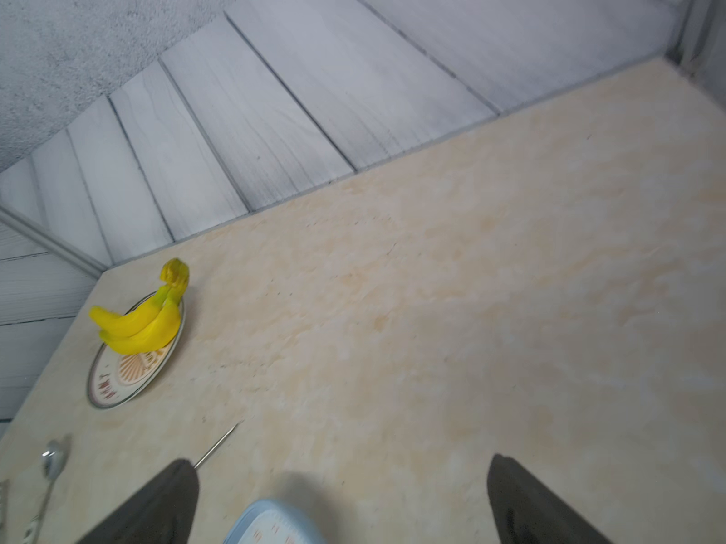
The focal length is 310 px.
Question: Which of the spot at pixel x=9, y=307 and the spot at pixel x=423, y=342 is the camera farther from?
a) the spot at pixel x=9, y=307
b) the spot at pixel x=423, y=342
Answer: a) the spot at pixel x=9, y=307

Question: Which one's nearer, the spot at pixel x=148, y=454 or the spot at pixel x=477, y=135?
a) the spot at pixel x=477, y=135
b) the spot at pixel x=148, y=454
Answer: b) the spot at pixel x=148, y=454

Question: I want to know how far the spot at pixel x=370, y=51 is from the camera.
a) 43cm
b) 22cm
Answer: a) 43cm

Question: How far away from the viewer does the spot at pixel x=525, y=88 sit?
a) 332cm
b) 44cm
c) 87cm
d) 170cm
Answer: b) 44cm

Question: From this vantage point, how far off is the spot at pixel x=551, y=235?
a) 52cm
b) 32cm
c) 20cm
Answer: b) 32cm

